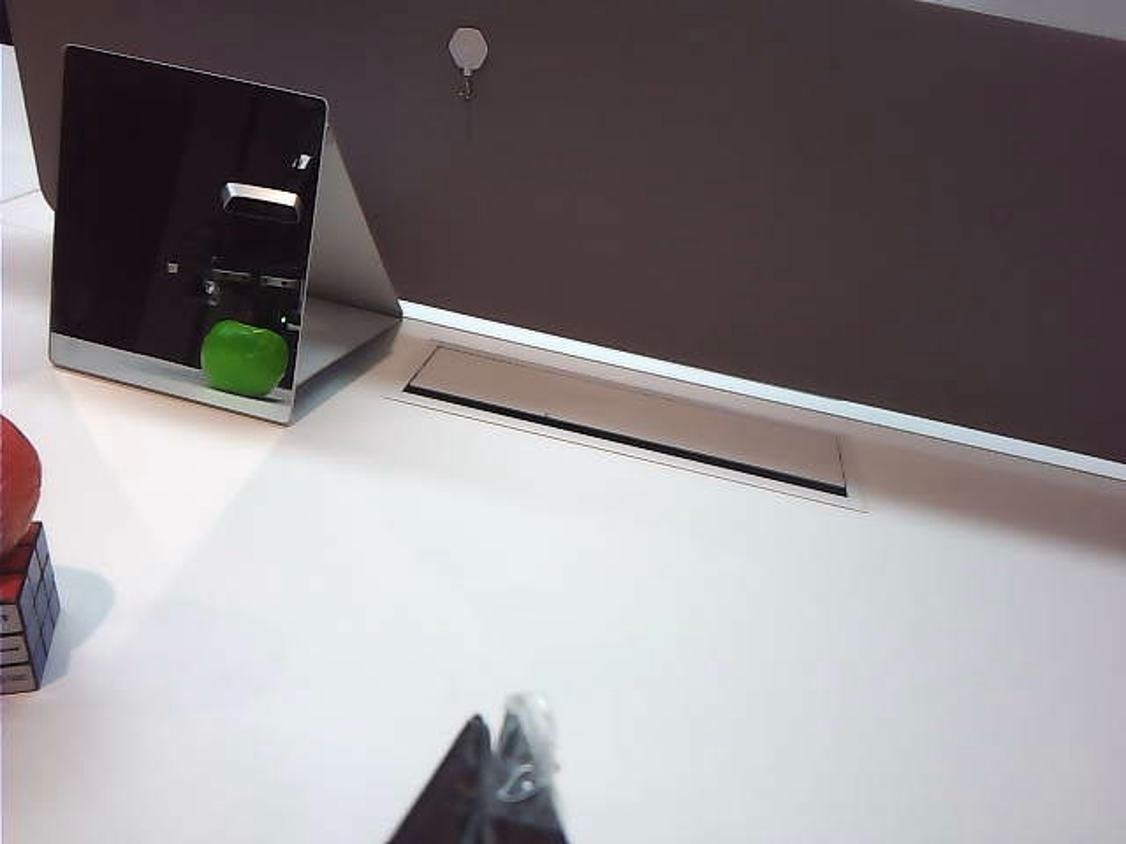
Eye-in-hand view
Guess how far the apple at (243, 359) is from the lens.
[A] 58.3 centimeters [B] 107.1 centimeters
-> [A]
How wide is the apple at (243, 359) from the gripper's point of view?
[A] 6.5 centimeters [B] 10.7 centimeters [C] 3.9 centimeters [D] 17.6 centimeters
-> [A]
